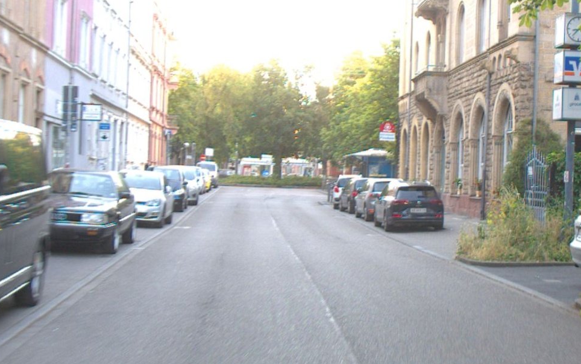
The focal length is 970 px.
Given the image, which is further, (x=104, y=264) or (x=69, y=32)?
(x=69, y=32)

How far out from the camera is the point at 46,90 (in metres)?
34.1

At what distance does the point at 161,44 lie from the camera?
252 ft

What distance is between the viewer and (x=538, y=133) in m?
28.3

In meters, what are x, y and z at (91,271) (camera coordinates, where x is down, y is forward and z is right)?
(1.25, 14.46, -2.91)

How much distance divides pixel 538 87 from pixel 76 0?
19.4m

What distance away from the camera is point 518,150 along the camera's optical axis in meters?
28.2

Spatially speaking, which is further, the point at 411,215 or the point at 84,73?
the point at 84,73

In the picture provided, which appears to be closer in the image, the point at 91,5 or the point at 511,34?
the point at 511,34

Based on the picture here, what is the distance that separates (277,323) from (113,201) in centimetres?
862

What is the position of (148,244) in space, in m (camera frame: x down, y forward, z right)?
(1.21, 20.11, -2.90)

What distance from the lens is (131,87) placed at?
58605 mm

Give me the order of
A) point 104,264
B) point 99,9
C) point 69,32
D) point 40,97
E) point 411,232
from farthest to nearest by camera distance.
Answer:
point 99,9
point 69,32
point 40,97
point 411,232
point 104,264

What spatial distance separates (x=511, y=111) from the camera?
101ft

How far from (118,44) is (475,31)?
23.7 metres

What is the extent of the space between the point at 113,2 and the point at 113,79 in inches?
149

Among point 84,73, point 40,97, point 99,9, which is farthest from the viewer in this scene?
point 99,9

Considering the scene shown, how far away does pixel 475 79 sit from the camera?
3416cm

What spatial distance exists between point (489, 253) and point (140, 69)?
1848 inches

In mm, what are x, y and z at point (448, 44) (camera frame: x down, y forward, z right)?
(-5222, 38631, 6311)

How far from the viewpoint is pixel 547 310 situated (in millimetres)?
11534

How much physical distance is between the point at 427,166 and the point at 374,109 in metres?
24.1

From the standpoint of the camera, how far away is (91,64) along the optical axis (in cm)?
4276
